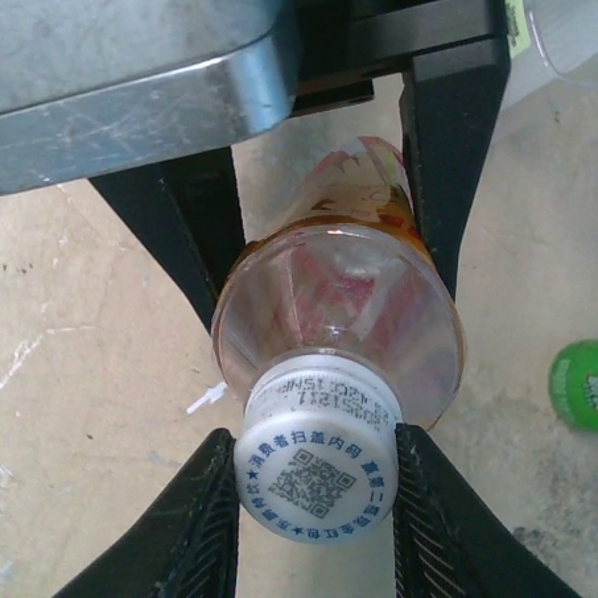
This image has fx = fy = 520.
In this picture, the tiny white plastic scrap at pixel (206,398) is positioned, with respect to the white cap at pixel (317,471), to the left.
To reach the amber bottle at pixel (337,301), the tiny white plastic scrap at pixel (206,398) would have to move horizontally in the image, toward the right.
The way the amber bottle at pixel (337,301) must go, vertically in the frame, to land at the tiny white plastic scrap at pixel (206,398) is down.
